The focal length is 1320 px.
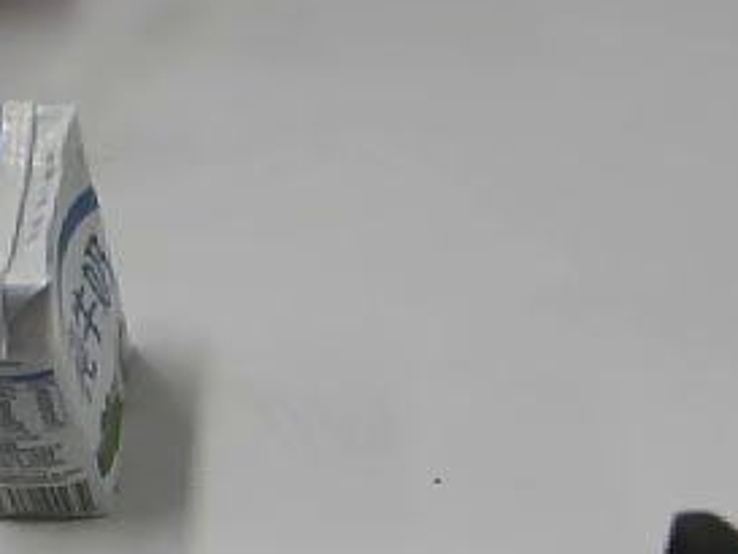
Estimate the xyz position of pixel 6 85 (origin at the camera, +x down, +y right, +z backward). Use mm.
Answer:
(-68, -128, -472)

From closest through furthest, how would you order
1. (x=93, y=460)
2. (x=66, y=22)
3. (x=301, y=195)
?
1. (x=93, y=460)
2. (x=301, y=195)
3. (x=66, y=22)

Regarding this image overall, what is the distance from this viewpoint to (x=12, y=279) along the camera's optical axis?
0.282m

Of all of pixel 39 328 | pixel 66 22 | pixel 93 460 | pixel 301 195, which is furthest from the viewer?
pixel 66 22

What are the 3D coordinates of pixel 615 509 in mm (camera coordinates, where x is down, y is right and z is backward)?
(64, 67, -361)

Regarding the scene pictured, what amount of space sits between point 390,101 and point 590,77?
0.074 m

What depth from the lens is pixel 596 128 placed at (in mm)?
469

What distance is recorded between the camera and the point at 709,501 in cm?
36.3

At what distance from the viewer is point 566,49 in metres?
0.498

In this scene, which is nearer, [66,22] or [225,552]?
[225,552]

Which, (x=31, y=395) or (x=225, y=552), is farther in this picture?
(x=225, y=552)

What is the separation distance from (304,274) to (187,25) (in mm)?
133

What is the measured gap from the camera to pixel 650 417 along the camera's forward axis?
0.382 metres

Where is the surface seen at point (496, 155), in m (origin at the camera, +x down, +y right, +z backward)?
(-0.041, 0.043, -0.457)

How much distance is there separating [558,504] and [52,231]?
157 millimetres

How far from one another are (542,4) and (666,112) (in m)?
0.073

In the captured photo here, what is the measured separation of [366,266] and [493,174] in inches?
2.42

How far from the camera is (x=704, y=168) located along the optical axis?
45.5 centimetres

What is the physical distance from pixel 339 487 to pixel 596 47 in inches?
8.59

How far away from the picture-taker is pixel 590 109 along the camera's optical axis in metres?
0.475

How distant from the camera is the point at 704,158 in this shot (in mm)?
459

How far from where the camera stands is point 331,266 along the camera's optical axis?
41.9 cm

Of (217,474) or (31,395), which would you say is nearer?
(31,395)
